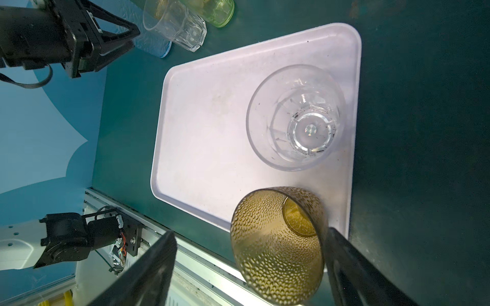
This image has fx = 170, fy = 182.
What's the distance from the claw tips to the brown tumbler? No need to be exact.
around 4 inches
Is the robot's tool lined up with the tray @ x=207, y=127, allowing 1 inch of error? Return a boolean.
false
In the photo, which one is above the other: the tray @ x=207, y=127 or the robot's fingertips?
the tray @ x=207, y=127
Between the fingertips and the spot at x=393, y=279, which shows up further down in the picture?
the spot at x=393, y=279
